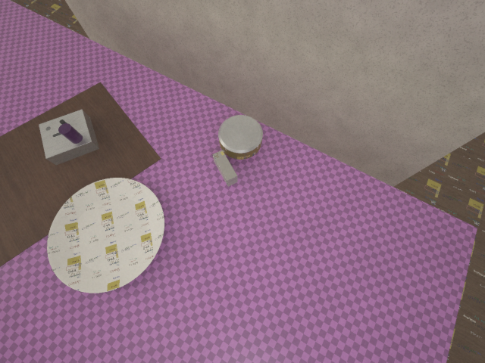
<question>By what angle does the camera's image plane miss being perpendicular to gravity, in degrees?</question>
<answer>22 deg</answer>
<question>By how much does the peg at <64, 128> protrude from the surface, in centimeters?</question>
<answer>3.4 cm</answer>
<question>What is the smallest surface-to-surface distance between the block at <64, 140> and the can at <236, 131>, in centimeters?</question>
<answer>23.8 cm</answer>
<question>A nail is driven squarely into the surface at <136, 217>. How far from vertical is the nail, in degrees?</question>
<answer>0 deg</answer>
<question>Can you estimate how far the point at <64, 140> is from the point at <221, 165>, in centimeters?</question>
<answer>30.3 cm</answer>
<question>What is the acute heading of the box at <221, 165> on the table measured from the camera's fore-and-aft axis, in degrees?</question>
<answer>29 deg</answer>
